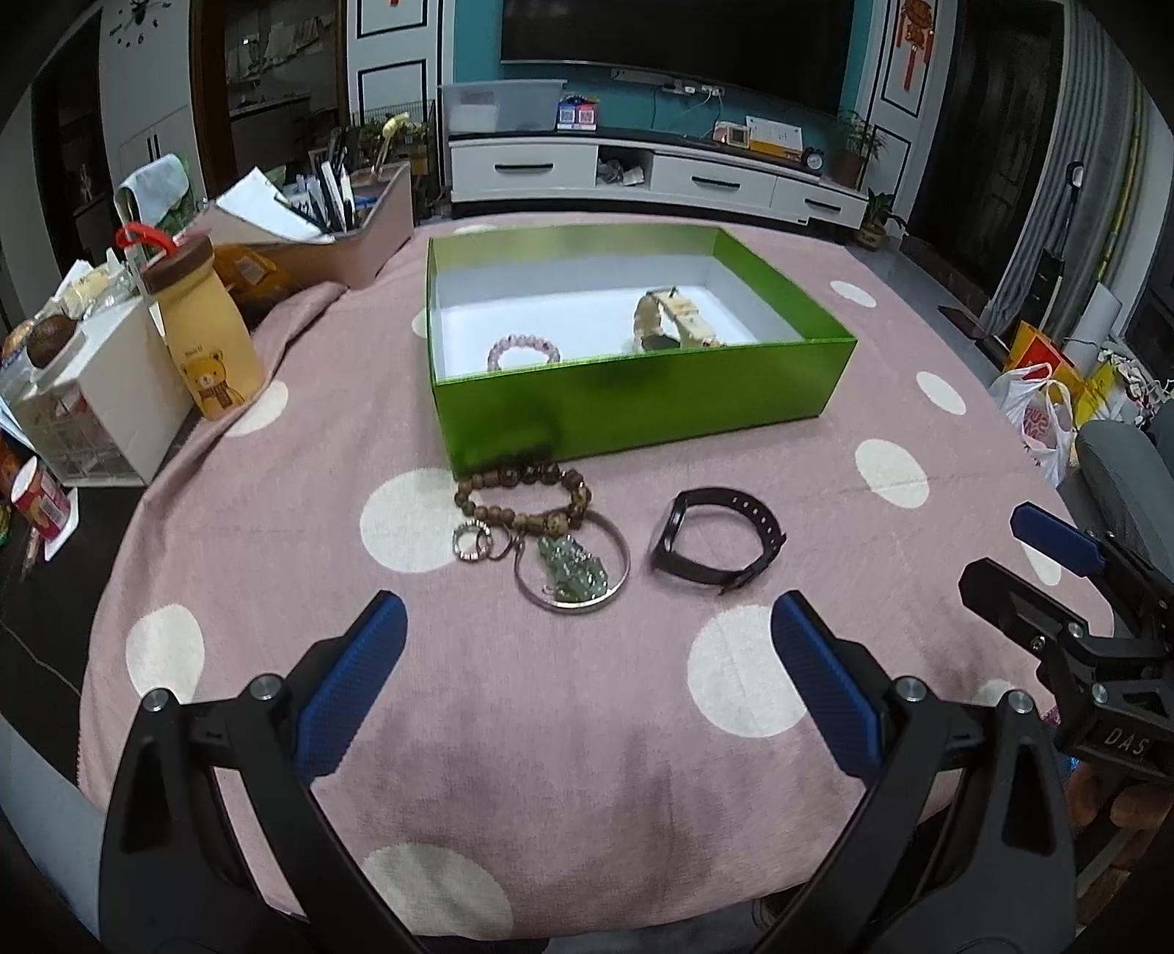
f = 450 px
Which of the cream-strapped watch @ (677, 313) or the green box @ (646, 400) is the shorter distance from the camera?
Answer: The green box.
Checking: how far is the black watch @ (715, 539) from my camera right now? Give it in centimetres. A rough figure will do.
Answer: About 24 cm.
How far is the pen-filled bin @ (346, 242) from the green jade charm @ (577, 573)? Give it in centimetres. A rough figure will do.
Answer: About 39 cm.
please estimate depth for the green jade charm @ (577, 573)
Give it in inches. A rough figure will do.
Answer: About 8 in.
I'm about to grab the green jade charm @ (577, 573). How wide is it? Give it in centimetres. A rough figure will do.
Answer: About 3 cm.
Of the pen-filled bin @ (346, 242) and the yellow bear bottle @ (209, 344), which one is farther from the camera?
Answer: The pen-filled bin.
